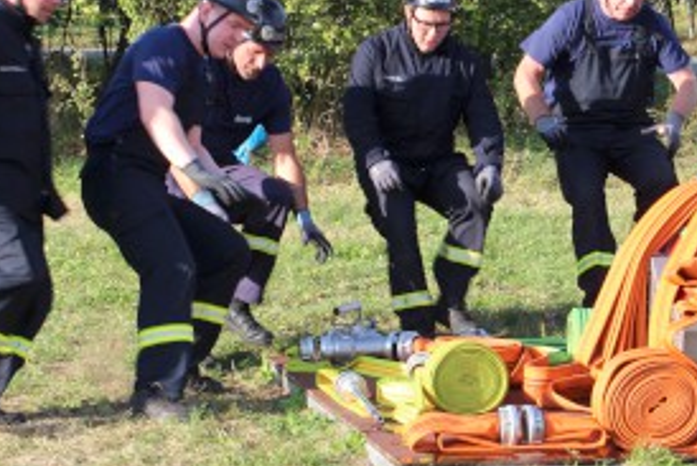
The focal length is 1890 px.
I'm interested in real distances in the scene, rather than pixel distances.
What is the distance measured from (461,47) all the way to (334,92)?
8442 mm

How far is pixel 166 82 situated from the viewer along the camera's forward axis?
860 cm

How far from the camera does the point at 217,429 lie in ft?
27.0

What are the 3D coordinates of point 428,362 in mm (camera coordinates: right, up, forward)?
(326, -525, 7712)

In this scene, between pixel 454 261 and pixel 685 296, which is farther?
pixel 454 261

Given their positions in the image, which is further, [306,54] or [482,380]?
[306,54]

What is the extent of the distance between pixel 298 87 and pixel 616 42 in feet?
29.6

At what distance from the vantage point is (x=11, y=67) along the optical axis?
8242mm

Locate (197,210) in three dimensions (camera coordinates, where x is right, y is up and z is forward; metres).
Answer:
(-0.74, 0.11, 9.22)

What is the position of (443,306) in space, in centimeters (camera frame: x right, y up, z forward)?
(52, -40, 1029)

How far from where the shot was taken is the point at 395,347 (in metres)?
9.30

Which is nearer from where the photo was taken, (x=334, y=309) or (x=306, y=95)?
(x=334, y=309)

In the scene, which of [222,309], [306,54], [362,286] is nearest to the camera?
[222,309]

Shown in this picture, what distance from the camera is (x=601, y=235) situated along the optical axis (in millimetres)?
9791

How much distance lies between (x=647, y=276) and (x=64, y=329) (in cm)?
406

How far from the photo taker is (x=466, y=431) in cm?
744

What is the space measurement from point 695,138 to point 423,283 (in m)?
9.59

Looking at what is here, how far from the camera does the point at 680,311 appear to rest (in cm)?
745

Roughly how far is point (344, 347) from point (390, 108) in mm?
1468

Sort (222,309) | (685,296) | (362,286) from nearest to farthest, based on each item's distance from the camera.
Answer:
(685,296), (222,309), (362,286)

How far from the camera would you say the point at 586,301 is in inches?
389

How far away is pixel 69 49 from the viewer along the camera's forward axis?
1890 cm

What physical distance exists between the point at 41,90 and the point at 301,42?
9.31 meters
